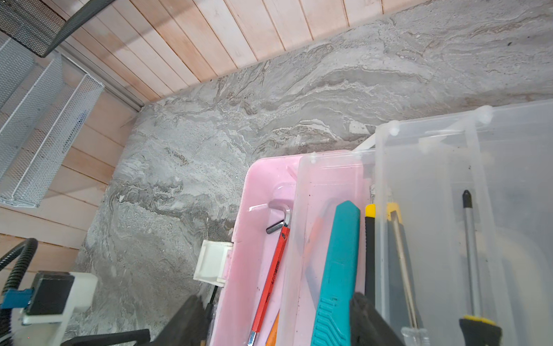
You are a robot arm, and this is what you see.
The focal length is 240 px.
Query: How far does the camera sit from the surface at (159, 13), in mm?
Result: It's roughly 538 millimetres from the lens.
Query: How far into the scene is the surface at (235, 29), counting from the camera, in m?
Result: The surface at (235, 29) sits about 0.539 metres away.
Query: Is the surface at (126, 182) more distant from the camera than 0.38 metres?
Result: Yep
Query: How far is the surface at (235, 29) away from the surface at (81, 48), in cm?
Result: About 46.7 centimetres apart.
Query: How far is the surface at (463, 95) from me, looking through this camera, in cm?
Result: About 31.1 centimetres from the camera.
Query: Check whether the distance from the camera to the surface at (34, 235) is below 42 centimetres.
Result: Nope
